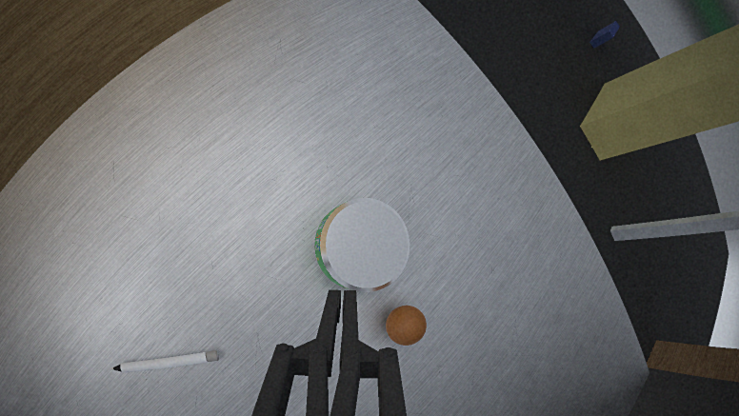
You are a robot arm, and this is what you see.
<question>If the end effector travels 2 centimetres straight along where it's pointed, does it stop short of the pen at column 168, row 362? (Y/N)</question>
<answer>Y</answer>
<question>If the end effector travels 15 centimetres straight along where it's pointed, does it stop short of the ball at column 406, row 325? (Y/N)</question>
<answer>N</answer>
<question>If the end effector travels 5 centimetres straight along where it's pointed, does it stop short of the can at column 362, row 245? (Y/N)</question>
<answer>Y</answer>
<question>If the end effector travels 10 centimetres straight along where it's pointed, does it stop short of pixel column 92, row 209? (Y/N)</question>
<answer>N</answer>
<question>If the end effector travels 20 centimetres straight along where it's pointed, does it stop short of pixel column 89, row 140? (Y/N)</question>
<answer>N</answer>
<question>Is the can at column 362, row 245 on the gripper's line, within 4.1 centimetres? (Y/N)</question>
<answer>Y</answer>
